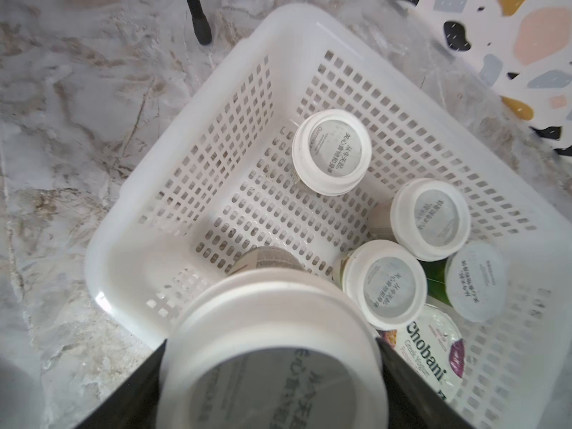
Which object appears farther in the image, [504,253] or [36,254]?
[504,253]

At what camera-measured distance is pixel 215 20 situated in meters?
0.29

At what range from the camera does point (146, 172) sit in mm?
158

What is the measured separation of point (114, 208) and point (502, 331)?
346 mm

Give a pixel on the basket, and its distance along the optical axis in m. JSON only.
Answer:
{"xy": [115, 274], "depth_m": 0.153}

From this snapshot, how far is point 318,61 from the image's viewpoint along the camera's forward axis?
221 mm

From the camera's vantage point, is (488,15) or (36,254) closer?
(36,254)

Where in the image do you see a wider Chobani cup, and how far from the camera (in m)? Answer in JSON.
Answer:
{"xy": [431, 349], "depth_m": 0.236}

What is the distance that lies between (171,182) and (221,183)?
7.9cm

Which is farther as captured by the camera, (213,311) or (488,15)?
(488,15)

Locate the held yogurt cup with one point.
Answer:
(272, 371)

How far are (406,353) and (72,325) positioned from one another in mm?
329

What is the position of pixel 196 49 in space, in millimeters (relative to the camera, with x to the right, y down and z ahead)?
(-107, -182, 281)

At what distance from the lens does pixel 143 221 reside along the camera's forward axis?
0.559ft

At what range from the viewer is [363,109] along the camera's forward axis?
0.774 ft

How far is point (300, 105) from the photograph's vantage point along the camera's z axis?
26.9cm

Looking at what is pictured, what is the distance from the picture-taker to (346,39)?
0.20 metres

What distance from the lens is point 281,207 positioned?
0.28 metres

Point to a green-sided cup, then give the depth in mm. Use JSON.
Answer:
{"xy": [474, 281], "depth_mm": 235}

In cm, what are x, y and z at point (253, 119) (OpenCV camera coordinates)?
(-3.3, -8.9, 24.0)

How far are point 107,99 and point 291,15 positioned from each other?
215 mm
